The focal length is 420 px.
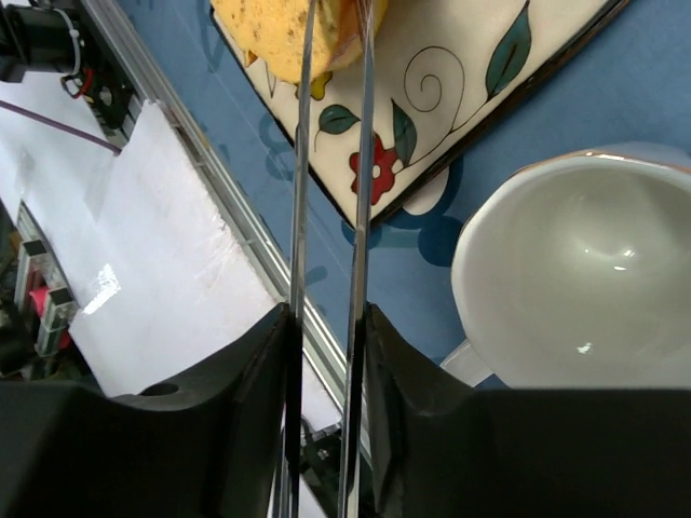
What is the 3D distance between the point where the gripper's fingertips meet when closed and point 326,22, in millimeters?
131

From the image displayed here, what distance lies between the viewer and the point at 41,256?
735 mm

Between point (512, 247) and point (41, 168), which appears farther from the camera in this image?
point (41, 168)

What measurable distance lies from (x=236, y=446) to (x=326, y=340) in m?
0.291

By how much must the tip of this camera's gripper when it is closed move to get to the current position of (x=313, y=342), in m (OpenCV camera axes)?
(-0.022, 0.052, 0.227)

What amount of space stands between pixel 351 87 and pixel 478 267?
175mm

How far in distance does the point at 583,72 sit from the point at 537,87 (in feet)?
0.074

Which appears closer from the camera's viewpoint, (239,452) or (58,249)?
(239,452)

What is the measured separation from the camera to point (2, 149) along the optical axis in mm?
775

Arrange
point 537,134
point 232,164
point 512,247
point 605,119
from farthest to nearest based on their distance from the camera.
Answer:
1. point 232,164
2. point 537,134
3. point 605,119
4. point 512,247

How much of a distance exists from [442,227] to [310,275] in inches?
5.13

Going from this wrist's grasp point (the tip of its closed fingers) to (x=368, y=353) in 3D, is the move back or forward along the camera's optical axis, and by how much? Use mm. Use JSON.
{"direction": "back", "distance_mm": 31}

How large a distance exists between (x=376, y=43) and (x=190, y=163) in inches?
9.52

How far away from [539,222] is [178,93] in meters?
0.357

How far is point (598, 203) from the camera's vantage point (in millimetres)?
196

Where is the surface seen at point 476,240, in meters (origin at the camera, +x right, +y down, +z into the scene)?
(0.043, -0.008, 0.139)

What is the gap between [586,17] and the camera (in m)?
0.178

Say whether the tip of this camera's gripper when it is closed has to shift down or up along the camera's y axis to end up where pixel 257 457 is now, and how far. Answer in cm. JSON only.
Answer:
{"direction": "down", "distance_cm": 2.6}

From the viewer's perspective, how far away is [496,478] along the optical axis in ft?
0.105

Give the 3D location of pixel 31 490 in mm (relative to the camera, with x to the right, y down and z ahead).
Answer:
(-24, 17, 32)

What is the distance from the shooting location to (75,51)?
452 mm

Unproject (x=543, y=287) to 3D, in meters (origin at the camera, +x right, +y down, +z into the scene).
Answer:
(0.080, 0.009, 0.171)

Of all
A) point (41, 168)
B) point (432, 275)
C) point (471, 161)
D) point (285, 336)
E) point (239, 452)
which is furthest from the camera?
point (41, 168)

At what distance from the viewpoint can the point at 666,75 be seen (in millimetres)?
180

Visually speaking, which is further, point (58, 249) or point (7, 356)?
point (7, 356)

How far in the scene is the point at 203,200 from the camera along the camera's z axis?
16.54 inches

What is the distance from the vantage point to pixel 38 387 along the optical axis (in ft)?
0.111
